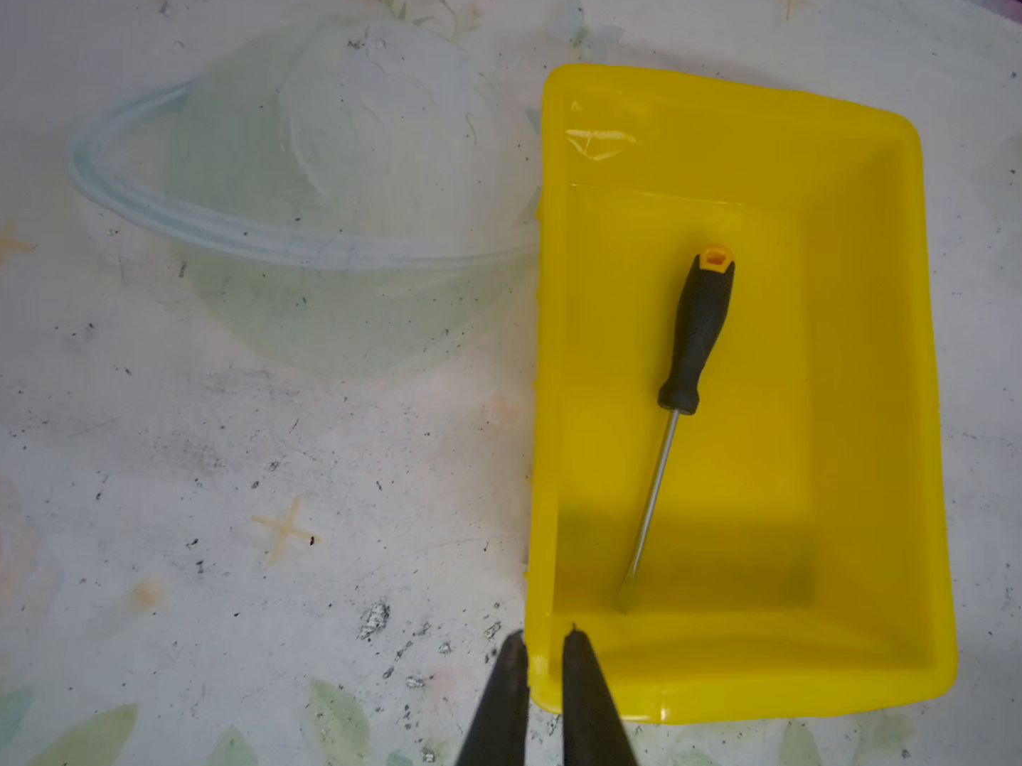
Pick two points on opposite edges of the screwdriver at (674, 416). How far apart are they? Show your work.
Real size ≈ 18.6 cm
Opposite edges: (626, 610), (718, 246)
Size in pixels = sqrt((718 - 626)^2 + (610 - 246)^2) = 375 px
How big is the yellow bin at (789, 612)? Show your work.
Real size ≈ 24.8 cm
Opposite edges: (738, 718), (758, 88)
Size in pixels = sqrt((758 - 738)^2 + (718 - 88)^2) = 630 px
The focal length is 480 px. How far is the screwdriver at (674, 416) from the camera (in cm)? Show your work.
Depth = focal length * real size / size in pixels = 480 * 18.6 / 375 = 23.8 cm
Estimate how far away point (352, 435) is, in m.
0.242
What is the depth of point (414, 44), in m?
0.273
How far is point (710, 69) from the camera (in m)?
0.301
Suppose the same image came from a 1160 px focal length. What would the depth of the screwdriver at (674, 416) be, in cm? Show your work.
Depth = focal length * real size / size in pixels = 1160 * 18.6 / 375 = 57.5 cm
